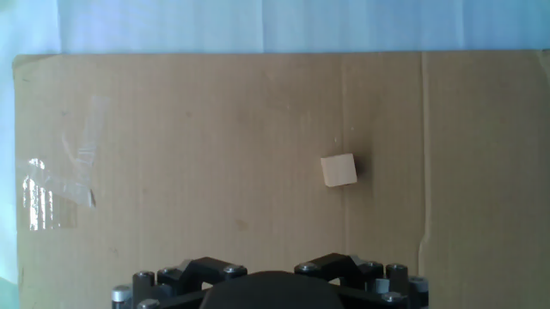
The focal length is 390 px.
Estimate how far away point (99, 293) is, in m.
0.415
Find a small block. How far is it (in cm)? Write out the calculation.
Location: (339, 164)
Edges: (323, 173), (354, 167)
Size in pixels = sqrt((354 - 323)^2 + (173 - 167)^2) = 32 px
Actual size: about 3.3 cm
Depth = focal length * actual size / size in pixels = 390 * 3.3 / 32 = 40.2 cm
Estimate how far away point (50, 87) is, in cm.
41.6
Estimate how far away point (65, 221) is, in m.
0.415
